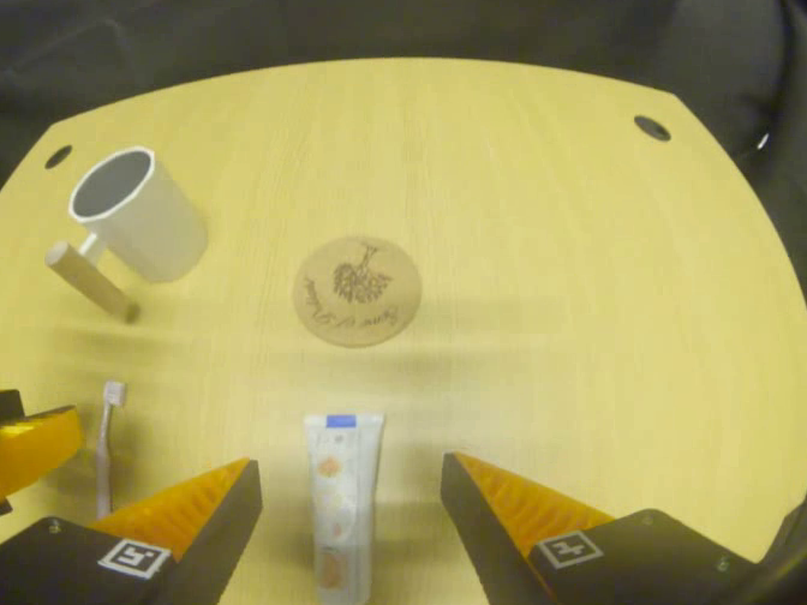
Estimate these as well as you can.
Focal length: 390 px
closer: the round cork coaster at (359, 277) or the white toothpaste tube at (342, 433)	white toothpaste tube
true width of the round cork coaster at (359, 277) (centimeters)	9
